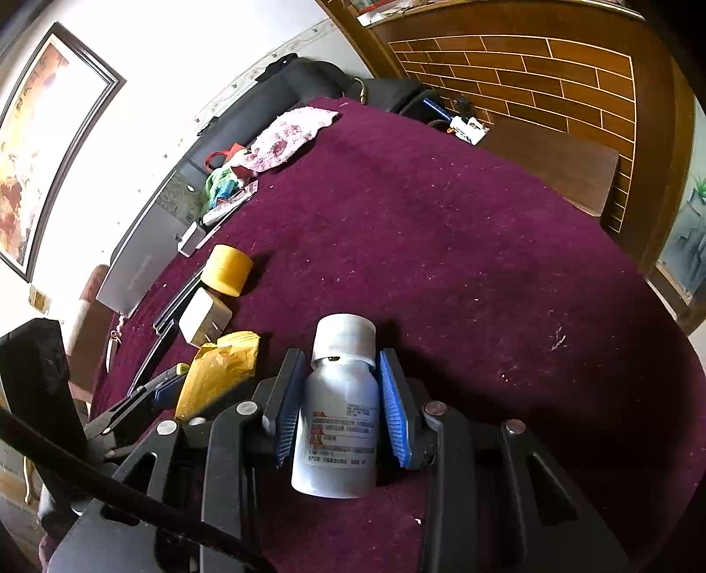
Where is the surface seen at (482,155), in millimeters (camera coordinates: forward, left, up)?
(147, -95, 90)

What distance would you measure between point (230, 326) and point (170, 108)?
1.594 m

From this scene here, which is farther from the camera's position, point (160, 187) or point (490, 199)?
point (160, 187)

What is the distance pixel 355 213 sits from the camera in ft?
0.633

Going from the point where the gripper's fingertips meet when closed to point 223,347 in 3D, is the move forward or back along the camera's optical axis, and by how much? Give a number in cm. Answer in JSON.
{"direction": "forward", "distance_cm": 4.3}

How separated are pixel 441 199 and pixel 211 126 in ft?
4.874

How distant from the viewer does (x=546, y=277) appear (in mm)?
94

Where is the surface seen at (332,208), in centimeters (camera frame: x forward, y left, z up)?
(21.3, 0.5, 6.6)

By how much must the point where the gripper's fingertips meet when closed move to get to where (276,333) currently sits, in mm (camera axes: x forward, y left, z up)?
(48, 43, 7)

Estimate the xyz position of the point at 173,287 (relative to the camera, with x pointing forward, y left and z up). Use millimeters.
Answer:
(361, 253, 4)

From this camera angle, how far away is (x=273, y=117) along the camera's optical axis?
1.130 metres

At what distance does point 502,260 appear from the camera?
111 mm

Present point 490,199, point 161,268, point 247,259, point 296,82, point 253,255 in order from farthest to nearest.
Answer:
point 296,82
point 161,268
point 253,255
point 247,259
point 490,199

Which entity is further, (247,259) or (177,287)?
(177,287)

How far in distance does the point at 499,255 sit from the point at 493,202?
0.118 feet

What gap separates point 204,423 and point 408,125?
0.261 m

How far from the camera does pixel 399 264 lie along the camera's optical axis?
0.482 feet

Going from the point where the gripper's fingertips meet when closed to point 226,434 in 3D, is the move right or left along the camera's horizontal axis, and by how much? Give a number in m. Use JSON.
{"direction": "left", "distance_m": 0.033}

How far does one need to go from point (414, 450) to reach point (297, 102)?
1454mm

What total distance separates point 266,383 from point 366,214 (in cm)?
13.4

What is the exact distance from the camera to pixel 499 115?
1.845 ft

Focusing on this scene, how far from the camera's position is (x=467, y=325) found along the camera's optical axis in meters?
0.109

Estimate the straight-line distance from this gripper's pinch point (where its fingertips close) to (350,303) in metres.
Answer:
0.039

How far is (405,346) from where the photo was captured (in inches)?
4.78

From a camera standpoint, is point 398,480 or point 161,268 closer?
point 398,480

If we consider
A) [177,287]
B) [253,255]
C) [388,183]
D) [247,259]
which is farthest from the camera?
[177,287]

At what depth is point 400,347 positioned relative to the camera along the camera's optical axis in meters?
0.123
